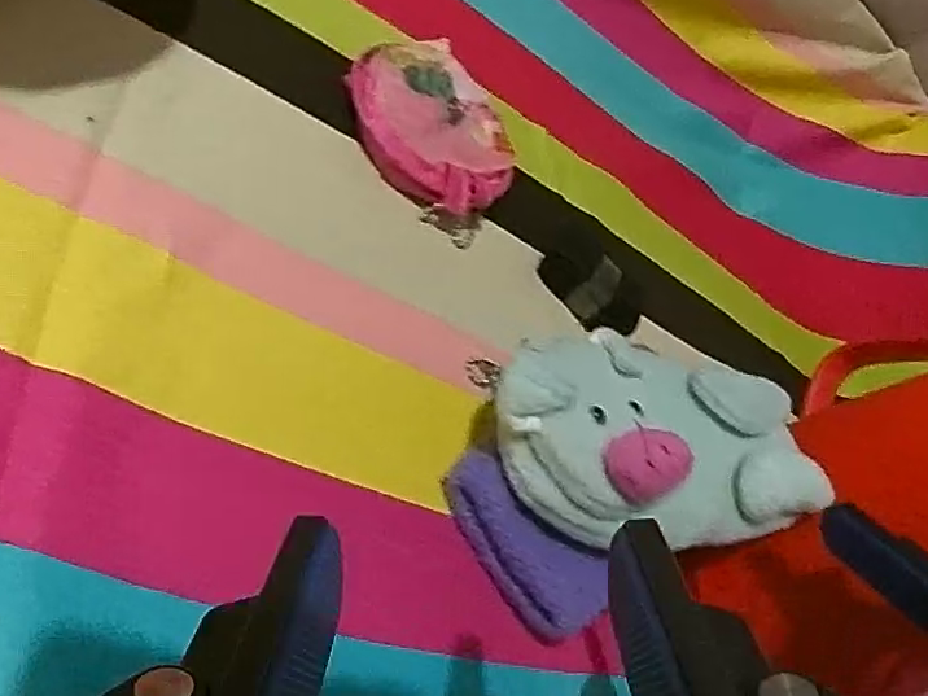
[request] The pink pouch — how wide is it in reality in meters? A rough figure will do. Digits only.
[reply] 0.08
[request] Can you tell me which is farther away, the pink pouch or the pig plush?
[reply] pink pouch
